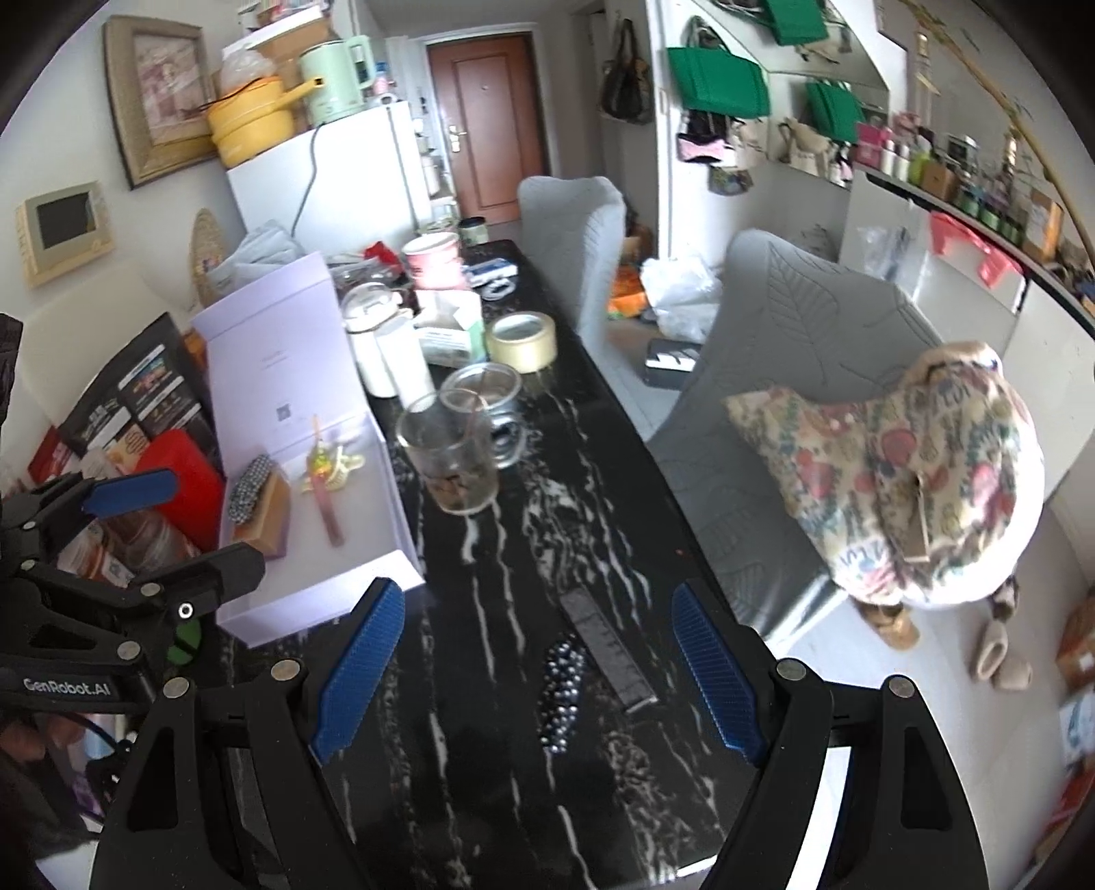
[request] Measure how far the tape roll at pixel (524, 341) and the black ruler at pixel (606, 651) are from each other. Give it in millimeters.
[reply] The distance is about 415 millimetres.
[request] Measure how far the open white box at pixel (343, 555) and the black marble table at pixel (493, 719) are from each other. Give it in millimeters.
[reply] The distance is about 240 millimetres.
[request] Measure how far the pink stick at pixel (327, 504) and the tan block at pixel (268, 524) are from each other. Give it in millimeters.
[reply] The distance is about 76 millimetres.
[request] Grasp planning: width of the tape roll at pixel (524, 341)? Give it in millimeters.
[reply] It's about 100 millimetres across.
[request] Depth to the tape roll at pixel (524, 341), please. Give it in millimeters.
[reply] The depth is 565 millimetres.
